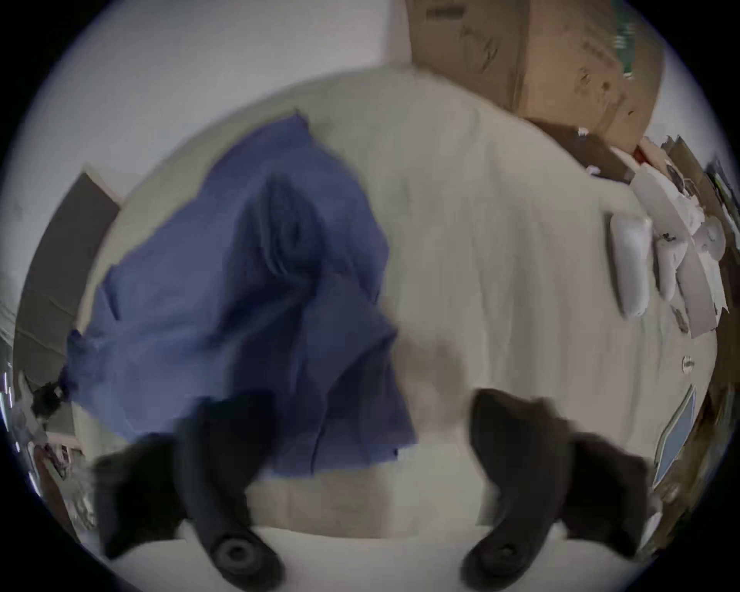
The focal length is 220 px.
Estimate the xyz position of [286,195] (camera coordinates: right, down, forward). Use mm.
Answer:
(-76, -91, 175)

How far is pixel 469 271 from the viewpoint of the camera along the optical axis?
0.428 feet

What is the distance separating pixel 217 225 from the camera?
17.1 cm

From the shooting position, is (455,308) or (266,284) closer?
(455,308)

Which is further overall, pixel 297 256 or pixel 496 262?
pixel 297 256

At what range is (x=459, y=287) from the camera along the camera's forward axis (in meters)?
0.127

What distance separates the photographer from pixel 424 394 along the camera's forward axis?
10.7 centimetres

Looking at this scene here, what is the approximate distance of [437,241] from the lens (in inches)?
5.59

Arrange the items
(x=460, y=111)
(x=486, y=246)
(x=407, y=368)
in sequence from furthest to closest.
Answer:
(x=460, y=111) → (x=486, y=246) → (x=407, y=368)

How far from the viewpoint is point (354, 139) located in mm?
213

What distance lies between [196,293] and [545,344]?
0.261 meters

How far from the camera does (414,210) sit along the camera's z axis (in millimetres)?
155

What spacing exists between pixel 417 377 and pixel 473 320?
0.152 feet

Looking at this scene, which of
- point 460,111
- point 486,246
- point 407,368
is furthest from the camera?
point 460,111

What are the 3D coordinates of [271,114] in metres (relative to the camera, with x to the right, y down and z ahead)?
(-0.211, -0.388, 0.327)

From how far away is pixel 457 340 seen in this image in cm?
11.5

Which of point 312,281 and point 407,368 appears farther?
point 312,281

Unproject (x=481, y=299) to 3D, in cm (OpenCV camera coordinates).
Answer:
(6.8, 0.2, 12.2)

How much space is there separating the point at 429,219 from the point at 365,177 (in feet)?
0.248

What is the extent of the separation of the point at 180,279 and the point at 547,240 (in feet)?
1.059

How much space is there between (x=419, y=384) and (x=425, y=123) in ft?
0.957

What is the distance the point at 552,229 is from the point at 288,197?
230mm

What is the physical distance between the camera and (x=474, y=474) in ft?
0.277
